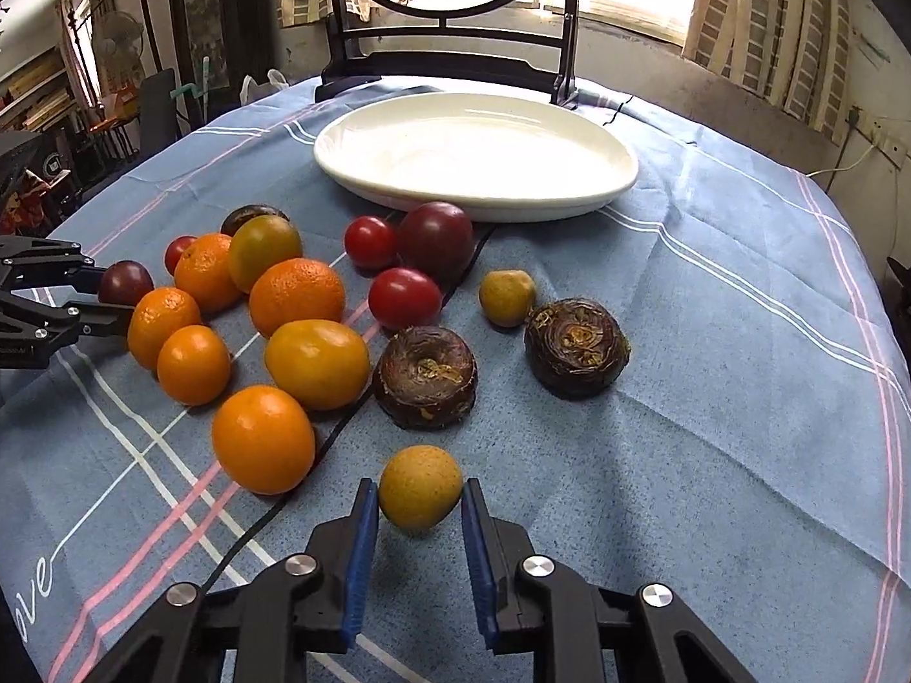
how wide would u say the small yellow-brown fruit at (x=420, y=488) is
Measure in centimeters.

2.7 cm

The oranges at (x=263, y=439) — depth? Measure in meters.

0.122 m

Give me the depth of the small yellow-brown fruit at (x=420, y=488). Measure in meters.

0.112 m

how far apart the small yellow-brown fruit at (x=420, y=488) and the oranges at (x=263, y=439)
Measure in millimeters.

53 mm

